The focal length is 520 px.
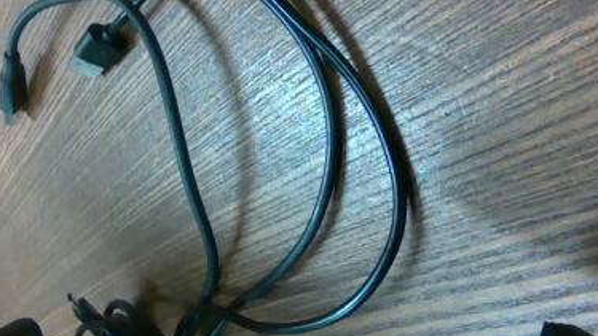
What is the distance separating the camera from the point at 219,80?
6.53 inches

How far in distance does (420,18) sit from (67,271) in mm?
241

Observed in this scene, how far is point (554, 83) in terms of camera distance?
10.2 cm

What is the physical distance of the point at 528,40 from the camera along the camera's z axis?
0.339 ft

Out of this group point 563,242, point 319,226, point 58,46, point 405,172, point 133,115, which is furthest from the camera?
point 58,46

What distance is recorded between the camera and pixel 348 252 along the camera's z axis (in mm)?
148

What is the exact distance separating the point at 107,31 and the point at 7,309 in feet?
0.88

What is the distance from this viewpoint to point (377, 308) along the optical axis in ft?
0.48

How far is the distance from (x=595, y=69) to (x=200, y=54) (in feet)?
0.38

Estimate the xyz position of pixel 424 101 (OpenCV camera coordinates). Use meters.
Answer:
(0.030, -0.016, 0.121)

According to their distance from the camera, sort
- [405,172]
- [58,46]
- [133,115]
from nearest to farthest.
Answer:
[405,172] < [133,115] < [58,46]

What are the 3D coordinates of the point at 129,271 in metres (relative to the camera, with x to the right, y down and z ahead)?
(-0.076, 0.047, 0.235)

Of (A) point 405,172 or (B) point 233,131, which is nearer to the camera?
(A) point 405,172

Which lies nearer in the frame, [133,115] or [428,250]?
[428,250]

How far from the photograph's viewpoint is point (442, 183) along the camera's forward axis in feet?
0.41

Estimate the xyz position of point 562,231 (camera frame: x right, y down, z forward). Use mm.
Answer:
(55, 13, 108)

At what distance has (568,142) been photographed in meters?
0.10

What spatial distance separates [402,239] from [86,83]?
15.6 centimetres

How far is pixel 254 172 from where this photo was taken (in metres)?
0.17

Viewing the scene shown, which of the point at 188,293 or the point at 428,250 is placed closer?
the point at 428,250

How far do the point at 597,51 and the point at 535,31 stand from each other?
12 millimetres

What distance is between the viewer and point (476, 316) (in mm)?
126

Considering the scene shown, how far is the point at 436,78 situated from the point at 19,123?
0.24 m
